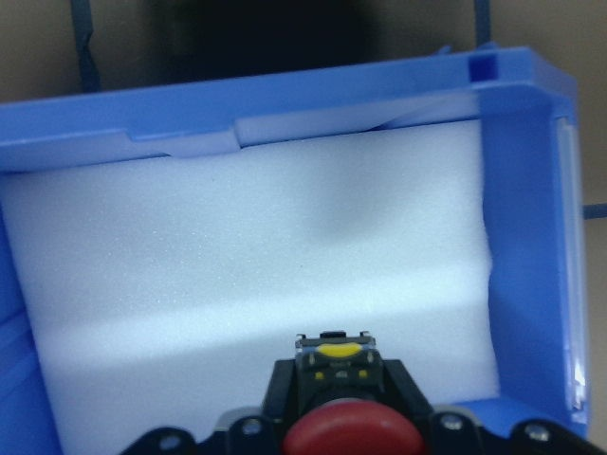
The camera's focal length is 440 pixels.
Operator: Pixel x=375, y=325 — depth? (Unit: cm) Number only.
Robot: 26
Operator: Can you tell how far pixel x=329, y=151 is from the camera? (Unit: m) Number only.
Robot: 0.25
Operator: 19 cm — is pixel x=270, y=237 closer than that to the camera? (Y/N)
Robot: N
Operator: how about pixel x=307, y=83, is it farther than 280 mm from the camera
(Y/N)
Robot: N
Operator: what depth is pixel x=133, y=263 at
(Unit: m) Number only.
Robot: 0.24
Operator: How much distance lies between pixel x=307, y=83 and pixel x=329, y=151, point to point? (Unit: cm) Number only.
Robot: 11
